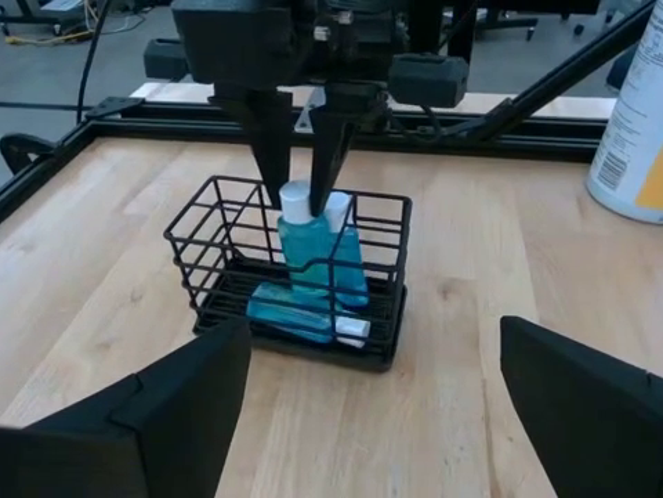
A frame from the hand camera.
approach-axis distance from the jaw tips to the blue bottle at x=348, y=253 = 7.6 inches.
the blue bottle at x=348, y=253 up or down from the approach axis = Down.
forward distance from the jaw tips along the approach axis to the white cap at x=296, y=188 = 7.2 inches.
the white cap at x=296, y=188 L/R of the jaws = Left.
